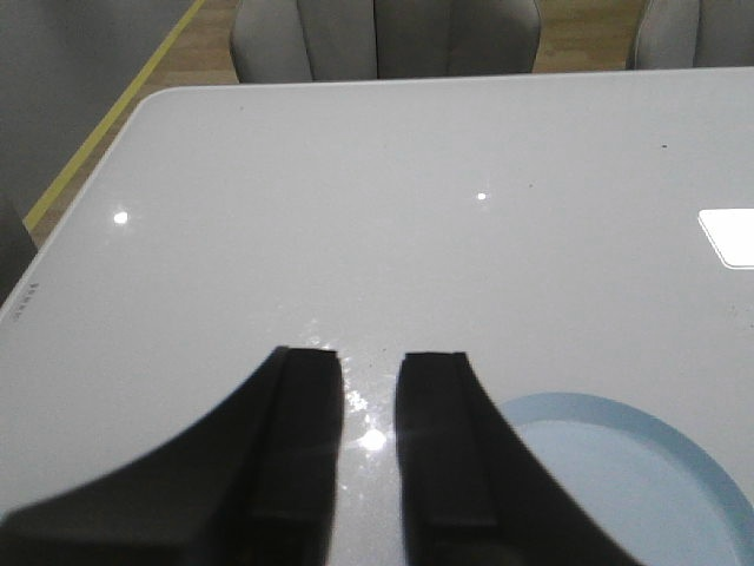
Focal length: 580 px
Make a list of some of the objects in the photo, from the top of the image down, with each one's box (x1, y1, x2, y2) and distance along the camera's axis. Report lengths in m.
- gray chair: [231, 0, 541, 83], 0.920 m
- gray chair: [627, 0, 754, 70], 0.836 m
- gray chair: [0, 193, 37, 305], 0.678 m
- light blue plate: [501, 393, 754, 566], 0.353 m

